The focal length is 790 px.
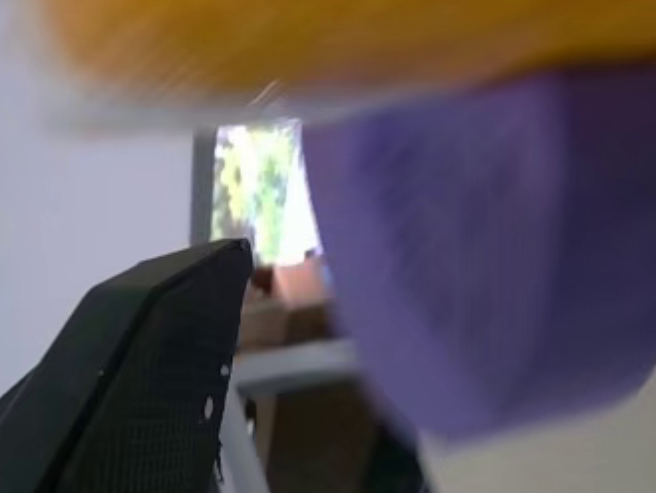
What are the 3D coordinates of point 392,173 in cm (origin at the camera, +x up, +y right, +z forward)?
(1.1, 1.0, 11.8)

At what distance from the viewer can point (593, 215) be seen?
8.3 centimetres

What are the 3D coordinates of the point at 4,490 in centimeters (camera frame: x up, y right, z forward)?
(-1.8, -2.3, 6.1)

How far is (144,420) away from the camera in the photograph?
0.240 ft

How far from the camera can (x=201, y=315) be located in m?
0.088

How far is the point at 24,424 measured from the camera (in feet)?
0.217

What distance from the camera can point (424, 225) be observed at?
111 millimetres

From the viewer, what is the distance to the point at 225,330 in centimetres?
9.7

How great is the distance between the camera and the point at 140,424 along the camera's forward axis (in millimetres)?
72

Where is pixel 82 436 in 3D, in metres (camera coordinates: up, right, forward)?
(-0.015, -0.019, 0.065)

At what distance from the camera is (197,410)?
86 mm

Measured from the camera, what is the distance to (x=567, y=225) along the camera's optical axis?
0.083 meters
